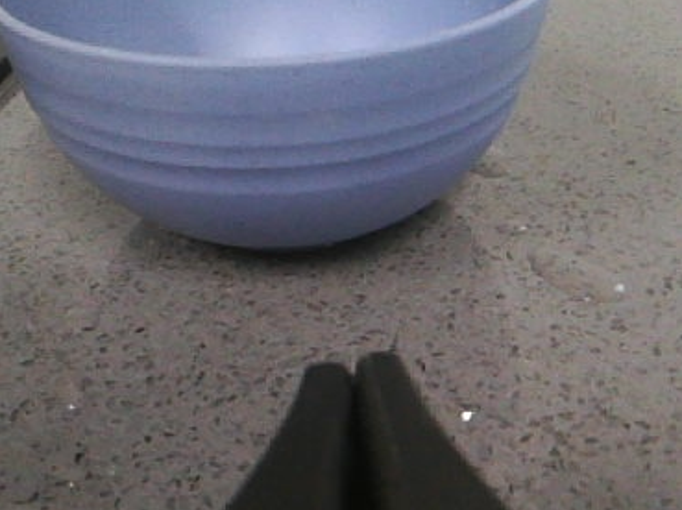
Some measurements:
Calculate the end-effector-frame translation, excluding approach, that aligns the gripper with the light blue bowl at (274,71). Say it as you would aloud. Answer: left by seventeen millimetres, then up by twenty-seven millimetres
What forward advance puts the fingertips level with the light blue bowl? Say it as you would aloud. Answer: eighty-three millimetres
